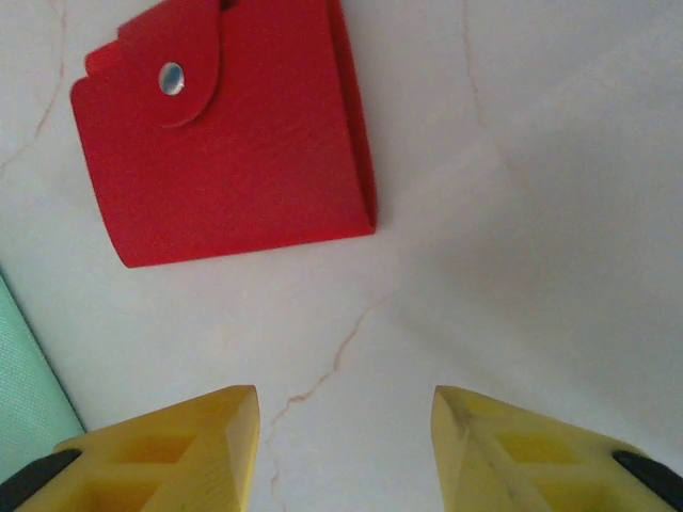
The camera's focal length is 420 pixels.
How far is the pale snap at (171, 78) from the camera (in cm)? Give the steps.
Physical span ≈ 1.0 cm
Edge pixels: (171, 62), (171, 95)
Span in pixels = 95 - 62 = 33 px
Distance from the camera = focal length * physical span / span in pixels = 420 * 1.0 / 33 = 12.7 cm
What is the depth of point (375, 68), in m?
0.122
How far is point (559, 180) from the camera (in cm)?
10.7
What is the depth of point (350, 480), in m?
0.151
